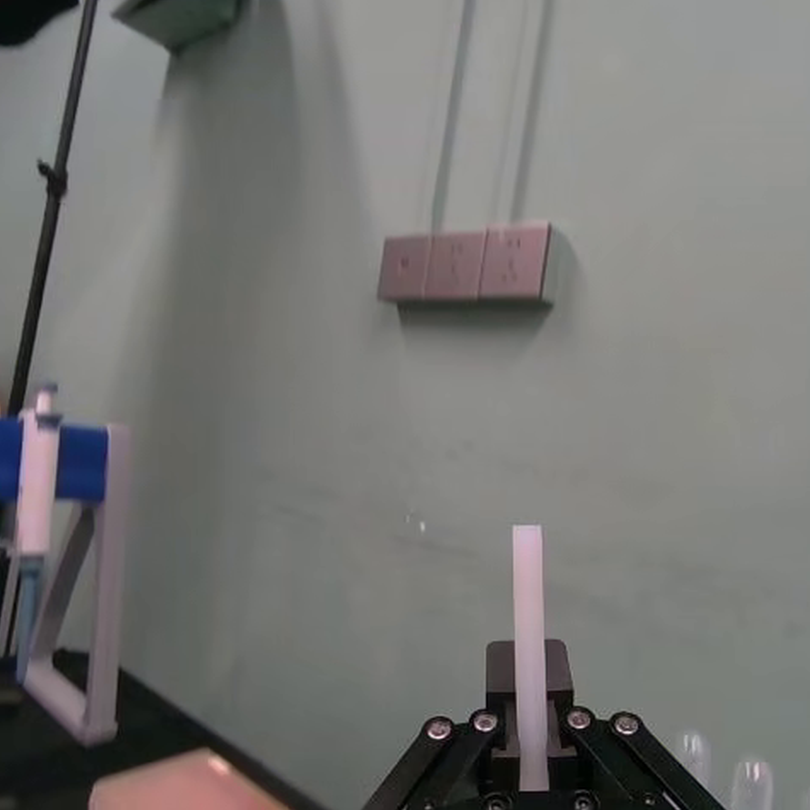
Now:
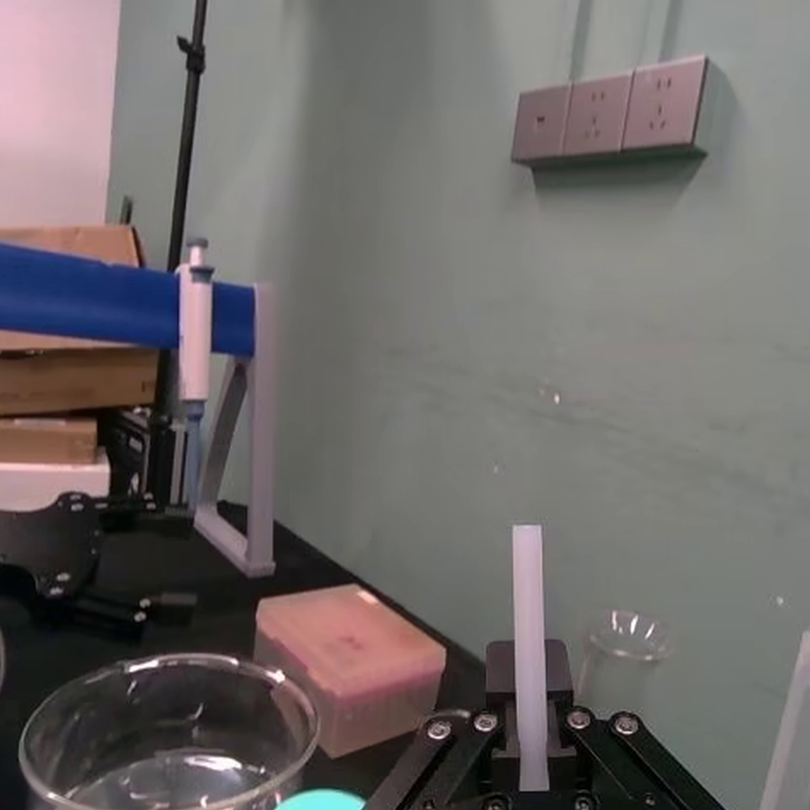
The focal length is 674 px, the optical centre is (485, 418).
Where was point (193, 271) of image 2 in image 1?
[39, 419]
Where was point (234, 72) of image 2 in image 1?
[100, 188]
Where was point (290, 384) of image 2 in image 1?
[147, 507]
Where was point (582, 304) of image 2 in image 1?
[445, 436]
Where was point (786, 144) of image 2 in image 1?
[619, 302]
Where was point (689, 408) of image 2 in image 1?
[546, 538]
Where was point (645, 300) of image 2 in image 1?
[503, 435]
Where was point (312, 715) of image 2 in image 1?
out of view
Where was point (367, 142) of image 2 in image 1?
[237, 268]
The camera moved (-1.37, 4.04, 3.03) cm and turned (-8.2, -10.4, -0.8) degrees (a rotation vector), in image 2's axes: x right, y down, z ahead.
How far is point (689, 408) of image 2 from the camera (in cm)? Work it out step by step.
Same point in image 1: (546, 538)
Lens distortion: small
Without the rotation = (546, 538) rotated by (8.2, 10.4, 0.8) degrees = (670, 444)
Parallax in y = 444 − 408 = 36 px
Pixels from centre = 444 − 418 = 26 px
Depth = (focal length × move down − pixels from centre × move ahead) / parallax = (674 × 4.04 − 26 × 3.03) / 36 = (2722.96 − 78.78) / 36 = 2644.18 / 36 = 73.4 cm
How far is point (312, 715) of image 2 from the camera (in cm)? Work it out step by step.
Same point in image 1: out of view, so can't triangulate
Depth ≈ 25.6 cm
